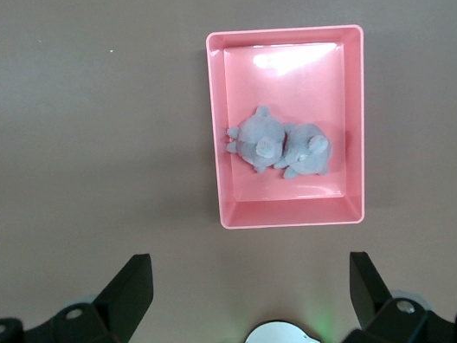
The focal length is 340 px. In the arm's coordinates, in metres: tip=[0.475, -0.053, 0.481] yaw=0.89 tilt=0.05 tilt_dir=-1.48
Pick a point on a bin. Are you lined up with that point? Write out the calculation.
Bin: pixel (218, 134)
Where the gripper would land: (272, 135)
Error right in the picture ≈ -0.091 m
Error up in the picture ≈ 0.002 m
Picture right, in the arm's axes = (cos(yaw), sin(yaw)) = (cos(0.89), sin(0.89)) = (0.629, 0.777)
Picture up, in the arm's axes = (-sin(yaw), cos(yaw)) = (-0.777, 0.629)
Move = error right × picture right + error up × picture up = -0.091 × (0.629, 0.777) + 0.002 × (-0.777, 0.629) = (-0.059, -0.069) m
Target = tip + move = (0.475, -0.053) + (-0.059, -0.069) = (0.416, -0.122) m
Distance to move = √((-0.059)² + (-0.069)²) = 0.091 m
Lined up (within 0.02 m)? 0.091 ≥ 0.02, so no
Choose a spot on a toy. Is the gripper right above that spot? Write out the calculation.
Toy: pixel (280, 149)
Where the gripper would land: (272, 135)
Error right in the picture ≈ 0.014 m
Error up in the picture ≈ -0.026 m
Picture right, in the arm's axes = (cos(yaw), sin(yaw)) = (cos(0.89), sin(0.89)) = (0.629, 0.777)
Picture up, in the arm's axes = (-sin(yaw), cos(yaw)) = (-0.777, 0.629)
Move = error right × picture right + error up × picture up = 0.014 × (0.629, 0.777) + (-0.026) × (-0.777, 0.629) = (0.029, -0.005) m
Target = tip + move = (0.475, -0.053) + (0.029, -0.005) = (0.504, -0.058) m
Distance to move = √(0.029² + (-0.005)²) = 0.029 m
Lined up (within 0.02 m)? 0.029 ≥ 0.02, so no
